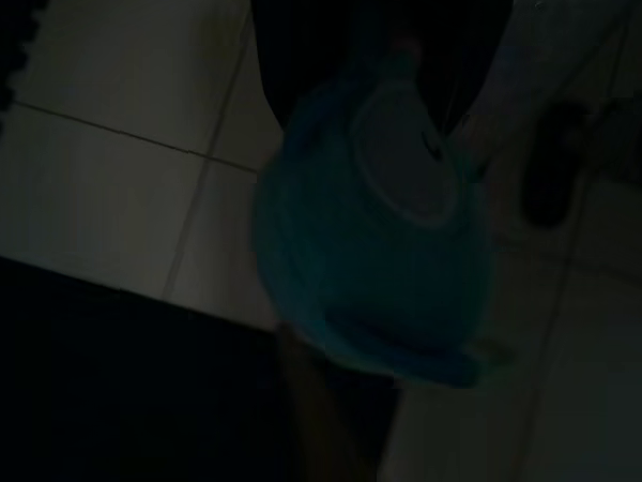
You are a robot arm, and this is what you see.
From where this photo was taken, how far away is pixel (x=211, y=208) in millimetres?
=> 663 mm
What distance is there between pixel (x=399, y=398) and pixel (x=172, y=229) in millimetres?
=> 449 mm
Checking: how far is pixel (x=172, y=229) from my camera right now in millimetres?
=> 659 mm
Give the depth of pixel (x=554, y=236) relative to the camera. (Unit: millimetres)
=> 668 mm
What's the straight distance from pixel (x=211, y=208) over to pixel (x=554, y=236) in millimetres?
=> 547 mm
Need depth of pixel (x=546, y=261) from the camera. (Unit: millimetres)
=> 669 mm
